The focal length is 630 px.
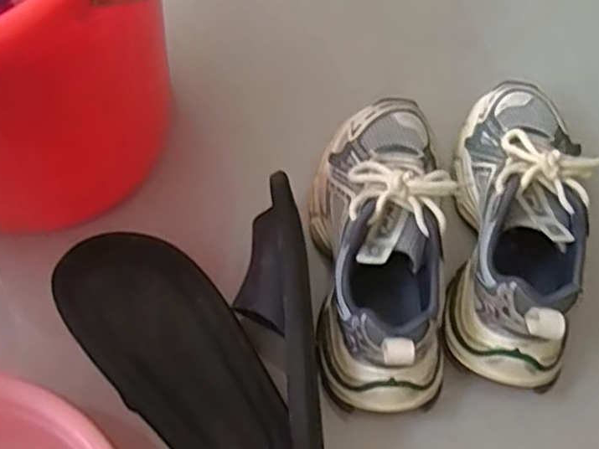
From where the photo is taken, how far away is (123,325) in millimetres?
505

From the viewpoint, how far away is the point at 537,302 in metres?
0.48

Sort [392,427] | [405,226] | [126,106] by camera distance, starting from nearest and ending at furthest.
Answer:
[126,106] < [405,226] < [392,427]

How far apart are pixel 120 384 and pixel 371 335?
0.666 feet

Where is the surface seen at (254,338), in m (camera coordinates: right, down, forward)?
(-0.050, 0.125, 0.697)

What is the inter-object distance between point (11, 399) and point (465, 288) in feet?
1.24

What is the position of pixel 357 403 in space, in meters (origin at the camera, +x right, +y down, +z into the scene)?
(0.048, 0.148, 0.522)

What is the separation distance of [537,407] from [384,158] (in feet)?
0.95

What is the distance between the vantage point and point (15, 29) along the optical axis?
1.143 feet

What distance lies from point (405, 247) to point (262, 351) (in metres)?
0.25

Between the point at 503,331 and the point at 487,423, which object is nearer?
the point at 503,331

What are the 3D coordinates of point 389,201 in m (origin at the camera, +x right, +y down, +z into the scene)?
(0.078, -0.020, 0.543)

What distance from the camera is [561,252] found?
0.54 meters

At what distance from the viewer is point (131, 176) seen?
22.73 inches

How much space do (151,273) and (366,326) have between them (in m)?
0.18

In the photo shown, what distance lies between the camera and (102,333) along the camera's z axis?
50.2 centimetres

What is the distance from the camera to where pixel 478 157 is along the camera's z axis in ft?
1.96

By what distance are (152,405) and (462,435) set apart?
11.34 inches

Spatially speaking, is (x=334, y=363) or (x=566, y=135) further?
(x=566, y=135)

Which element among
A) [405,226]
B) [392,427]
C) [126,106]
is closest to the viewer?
[126,106]

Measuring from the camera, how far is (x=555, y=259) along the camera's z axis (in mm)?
561

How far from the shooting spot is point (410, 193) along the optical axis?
20.40 inches

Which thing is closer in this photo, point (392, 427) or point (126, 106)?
point (126, 106)
